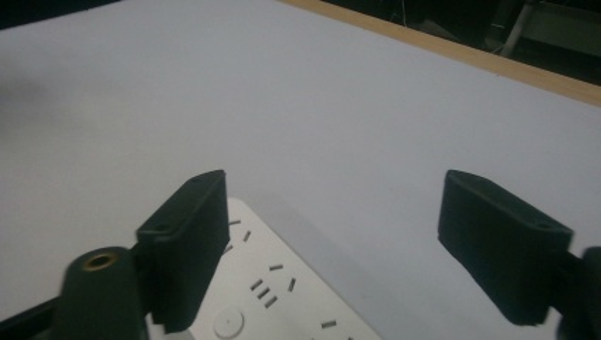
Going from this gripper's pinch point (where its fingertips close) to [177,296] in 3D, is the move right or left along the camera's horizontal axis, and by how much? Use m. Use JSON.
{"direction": "left", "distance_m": 0.036}

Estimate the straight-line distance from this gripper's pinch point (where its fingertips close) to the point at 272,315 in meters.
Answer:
0.09

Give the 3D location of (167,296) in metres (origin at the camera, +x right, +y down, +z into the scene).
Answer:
(-0.029, 0.028, 0.068)

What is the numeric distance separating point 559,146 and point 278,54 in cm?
32.7

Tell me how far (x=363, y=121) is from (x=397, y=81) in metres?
0.09

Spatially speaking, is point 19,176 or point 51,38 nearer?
point 19,176

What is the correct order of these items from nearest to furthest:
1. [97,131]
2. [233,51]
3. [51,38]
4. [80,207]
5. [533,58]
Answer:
[80,207], [97,131], [233,51], [51,38], [533,58]

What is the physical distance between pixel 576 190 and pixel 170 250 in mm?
315

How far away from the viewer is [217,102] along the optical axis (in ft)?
1.11

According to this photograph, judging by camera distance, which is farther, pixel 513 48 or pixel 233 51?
pixel 513 48

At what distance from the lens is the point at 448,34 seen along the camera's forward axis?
1756 millimetres

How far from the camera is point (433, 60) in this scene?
39.8 centimetres

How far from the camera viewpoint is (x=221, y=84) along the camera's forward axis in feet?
1.19

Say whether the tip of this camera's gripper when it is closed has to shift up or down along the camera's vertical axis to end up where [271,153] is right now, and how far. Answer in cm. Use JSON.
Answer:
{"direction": "up", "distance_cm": 2.4}

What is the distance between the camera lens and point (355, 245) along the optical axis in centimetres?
22.0

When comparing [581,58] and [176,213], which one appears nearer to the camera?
[176,213]

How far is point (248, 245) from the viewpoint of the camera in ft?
0.61

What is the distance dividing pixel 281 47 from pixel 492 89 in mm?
270

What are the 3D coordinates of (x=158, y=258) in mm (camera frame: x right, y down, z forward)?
(-30, 18, 64)

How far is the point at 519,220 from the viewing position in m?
0.07

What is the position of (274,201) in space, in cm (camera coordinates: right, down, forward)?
(-2.0, 2.5, 24.6)

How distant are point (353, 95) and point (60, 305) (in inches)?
12.90

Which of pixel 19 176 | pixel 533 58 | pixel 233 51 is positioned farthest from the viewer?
pixel 533 58

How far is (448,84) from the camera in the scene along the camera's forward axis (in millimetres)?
358

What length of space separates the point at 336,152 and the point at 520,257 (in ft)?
0.72

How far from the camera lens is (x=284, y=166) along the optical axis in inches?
10.71

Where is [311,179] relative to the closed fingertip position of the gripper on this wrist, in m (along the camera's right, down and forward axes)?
(0.001, -0.001, 0.149)
